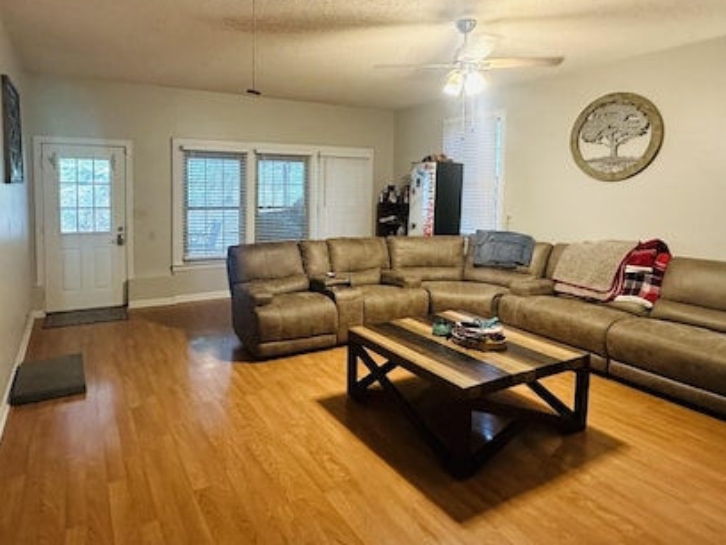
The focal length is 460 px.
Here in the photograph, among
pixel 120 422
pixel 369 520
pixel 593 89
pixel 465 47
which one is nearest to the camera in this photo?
pixel 369 520

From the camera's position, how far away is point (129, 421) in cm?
278

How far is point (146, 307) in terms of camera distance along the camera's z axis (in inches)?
208

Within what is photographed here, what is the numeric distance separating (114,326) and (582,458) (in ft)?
13.5

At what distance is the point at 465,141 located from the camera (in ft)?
19.3

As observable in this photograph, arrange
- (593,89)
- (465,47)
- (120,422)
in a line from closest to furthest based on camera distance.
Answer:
1. (120,422)
2. (465,47)
3. (593,89)

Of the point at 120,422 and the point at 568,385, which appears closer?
the point at 120,422

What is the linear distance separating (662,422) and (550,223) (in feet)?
7.98

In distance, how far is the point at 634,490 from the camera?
2517 millimetres

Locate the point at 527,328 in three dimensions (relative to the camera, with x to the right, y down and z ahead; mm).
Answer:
(1408, 458, 4372)

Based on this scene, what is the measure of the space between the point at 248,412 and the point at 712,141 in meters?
4.12

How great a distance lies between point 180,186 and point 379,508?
14.5ft

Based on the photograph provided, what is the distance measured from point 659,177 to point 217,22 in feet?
12.8

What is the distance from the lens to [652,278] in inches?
166

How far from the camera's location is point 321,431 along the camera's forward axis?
2845mm

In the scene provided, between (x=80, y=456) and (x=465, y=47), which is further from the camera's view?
(x=465, y=47)

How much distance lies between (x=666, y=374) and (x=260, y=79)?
4412mm

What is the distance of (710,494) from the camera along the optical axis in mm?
2541

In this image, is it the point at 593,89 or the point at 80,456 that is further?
the point at 593,89

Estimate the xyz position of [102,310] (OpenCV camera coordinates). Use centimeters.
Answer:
(-303, 43, 503)

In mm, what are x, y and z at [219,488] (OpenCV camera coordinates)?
(-708, 1020, 2268)

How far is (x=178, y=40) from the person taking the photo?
3357 millimetres

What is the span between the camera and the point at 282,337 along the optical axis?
3906mm
